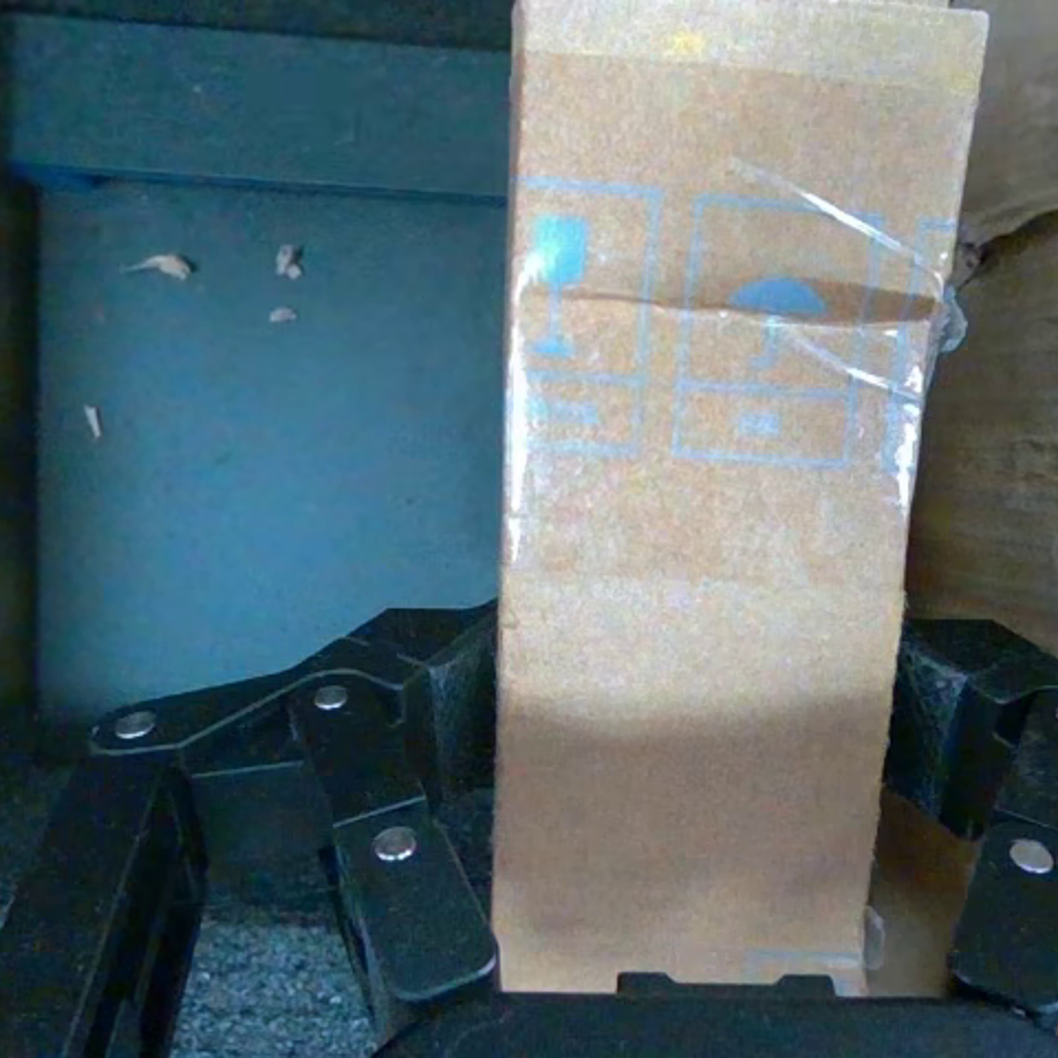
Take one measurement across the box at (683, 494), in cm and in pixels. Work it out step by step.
Physical span ≈ 5.0 cm
Opposite edges: (506, 490), (909, 500)
Span in pixels = √((909 - 506)² + (500 - 490)²) = 403 px
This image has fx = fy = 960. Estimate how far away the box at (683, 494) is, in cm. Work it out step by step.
Depth = focal length × physical span / span in pixels = 960 × 5.0 / 403 = 11.9 cm
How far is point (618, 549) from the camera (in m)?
0.120
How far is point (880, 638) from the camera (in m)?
0.123
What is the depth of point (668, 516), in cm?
11.9
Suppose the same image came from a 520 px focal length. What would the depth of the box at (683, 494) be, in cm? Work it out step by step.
Depth = focal length × physical span / span in pixels = 520 × 5.0 / 403 = 6.5 cm
